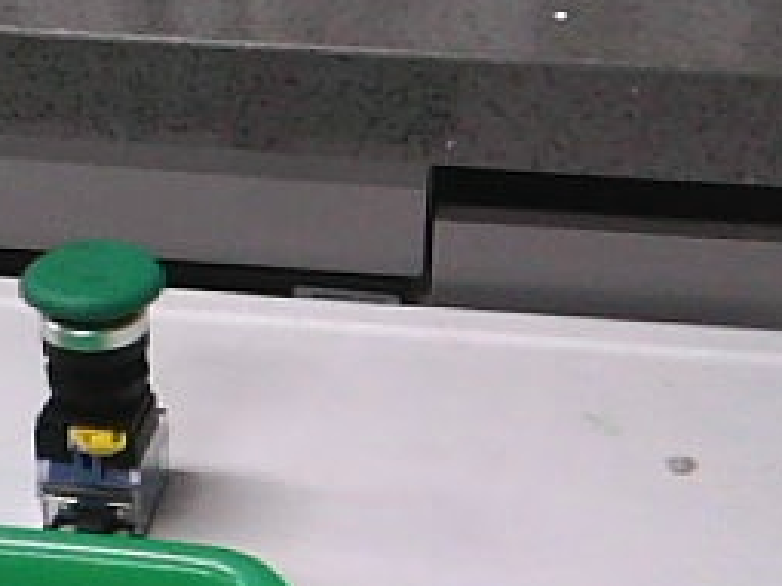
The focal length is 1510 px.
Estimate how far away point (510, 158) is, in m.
0.51
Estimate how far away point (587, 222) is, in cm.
53.6
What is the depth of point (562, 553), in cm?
42.4
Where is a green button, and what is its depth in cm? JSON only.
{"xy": [96, 280], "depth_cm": 39.8}
